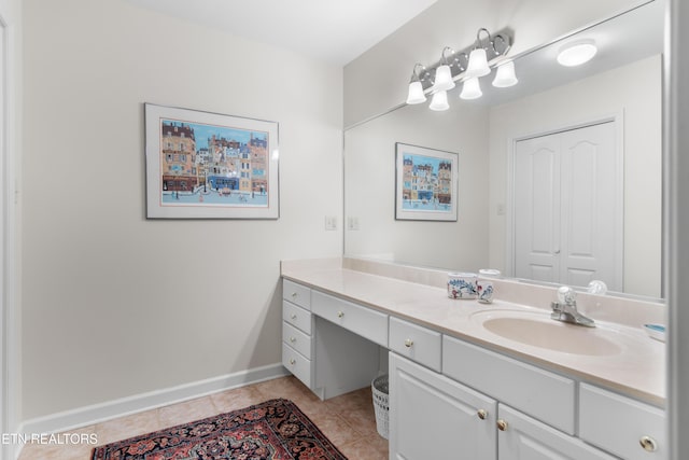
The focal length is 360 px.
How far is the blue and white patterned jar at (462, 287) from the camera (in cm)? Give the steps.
Endpoints: (447, 286), (478, 286)
Real size ≈ 15.1 cm
Size in pixels = 478 - 447 = 31 px
Depth = focal length · real size / size in pixels = 360 · 15.1 / 31 = 175.4 cm
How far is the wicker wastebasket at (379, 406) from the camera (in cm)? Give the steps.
Endpoints: (381, 374), (384, 438)
Real size ≈ 33.6 cm
Size in pixels = √((384 - 381)² + (438 - 374)²) = 64 px
Depth = focal length · real size / size in pixels = 360 · 33.6 / 64 = 189.0 cm
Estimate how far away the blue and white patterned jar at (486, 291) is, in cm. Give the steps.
Endpoints: (485, 279), (485, 303)
Real size ≈ 11.5 cm
Size in pixels = 303 - 279 = 24 px
Depth = focal length · real size / size in pixels = 360 · 11.5 / 24 = 172.5 cm
